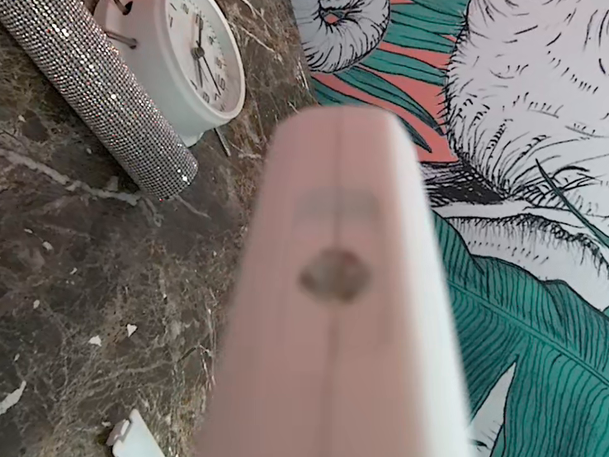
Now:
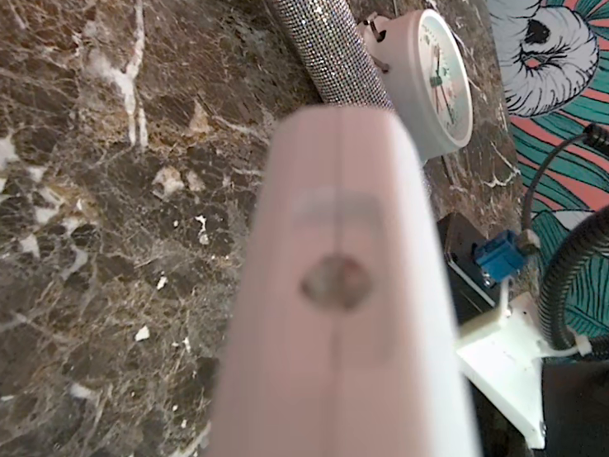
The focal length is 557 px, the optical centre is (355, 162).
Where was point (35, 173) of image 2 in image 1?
out of view
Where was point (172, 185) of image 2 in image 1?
out of view
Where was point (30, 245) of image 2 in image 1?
out of view
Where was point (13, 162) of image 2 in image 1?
out of view
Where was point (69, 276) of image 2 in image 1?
out of view
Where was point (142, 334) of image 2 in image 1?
out of view
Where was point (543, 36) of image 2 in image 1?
out of view
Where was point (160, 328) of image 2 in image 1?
out of view
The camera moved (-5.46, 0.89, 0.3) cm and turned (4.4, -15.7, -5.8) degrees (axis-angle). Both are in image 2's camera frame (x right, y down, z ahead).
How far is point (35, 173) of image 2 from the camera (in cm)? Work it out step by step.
Match in image 1: out of view, so can't triangulate
Depth ≈ 19.0 cm
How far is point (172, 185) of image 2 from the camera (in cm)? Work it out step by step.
Match in image 1: out of view, so can't triangulate
Depth ≈ 23.9 cm
